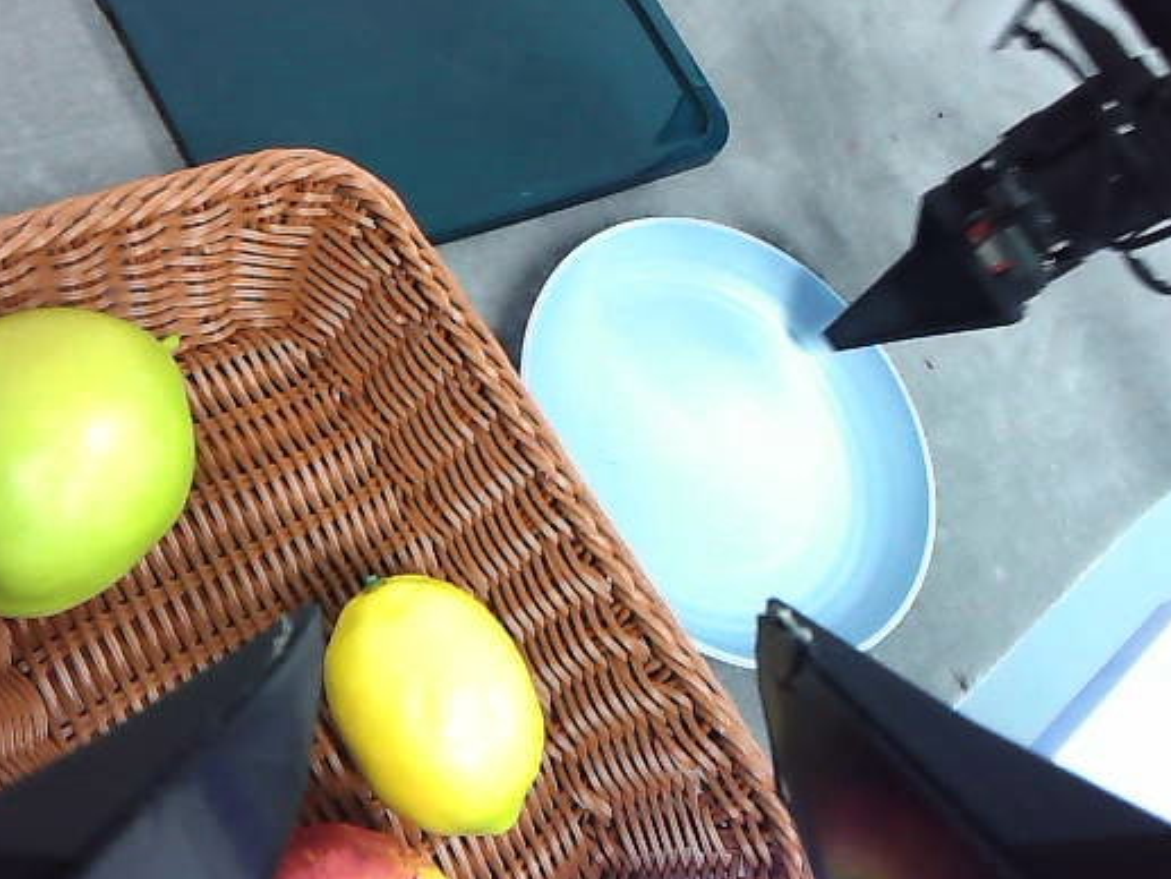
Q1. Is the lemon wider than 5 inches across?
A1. no

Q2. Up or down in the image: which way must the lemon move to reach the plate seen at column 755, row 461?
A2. up

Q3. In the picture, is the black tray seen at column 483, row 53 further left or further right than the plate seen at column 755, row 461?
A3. left

